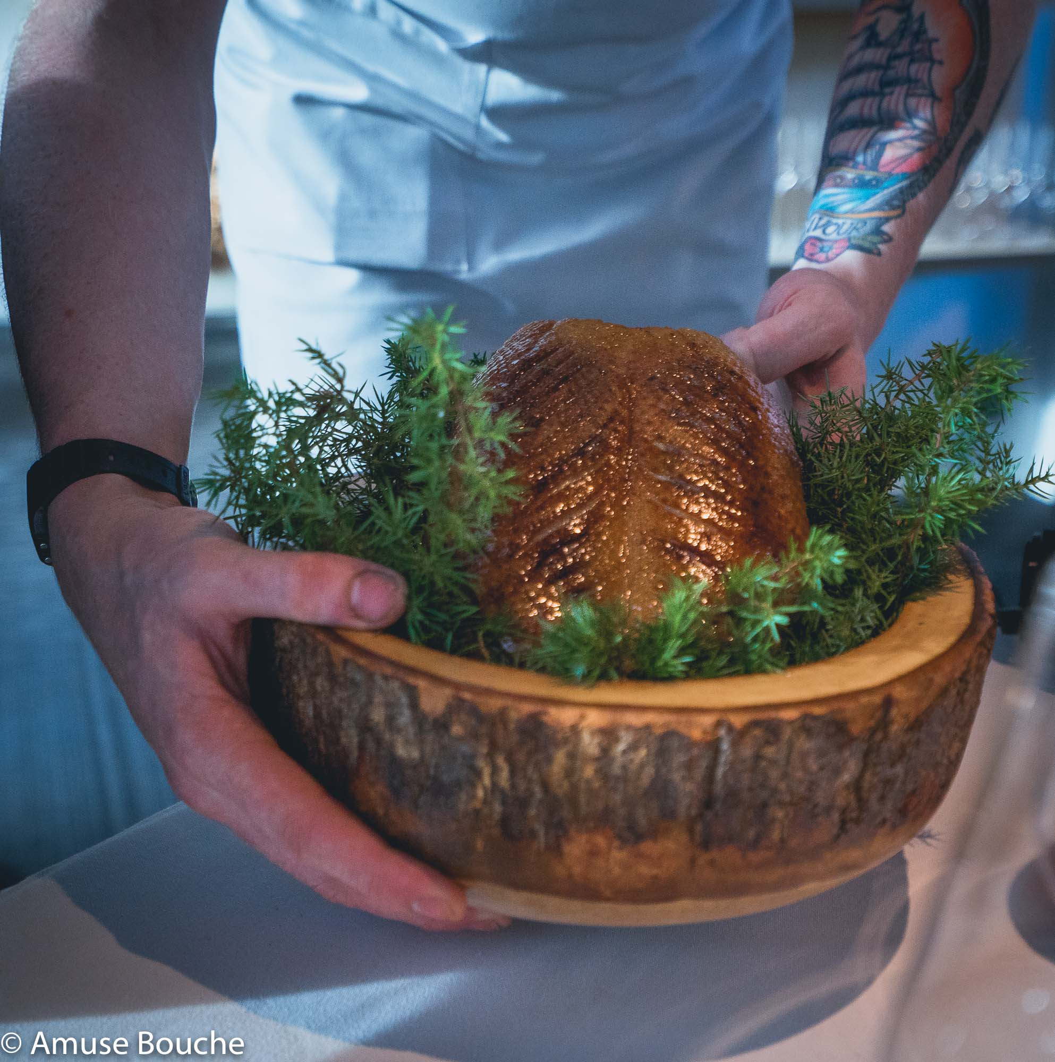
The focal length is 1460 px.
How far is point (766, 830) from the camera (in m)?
0.489
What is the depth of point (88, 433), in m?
0.651
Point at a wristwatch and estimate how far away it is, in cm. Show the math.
Location: (95, 464)
Edge pixels: (25, 491), (185, 466)
Apparent size = sqrt((185 - 25)^2 + (491 - 466)^2) = 162 px
True size ≈ 7.1 cm
Depth = focal length * true size / apparent size = 1460 * 7.1 / 162 = 64.0 cm
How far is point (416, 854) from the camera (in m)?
0.517
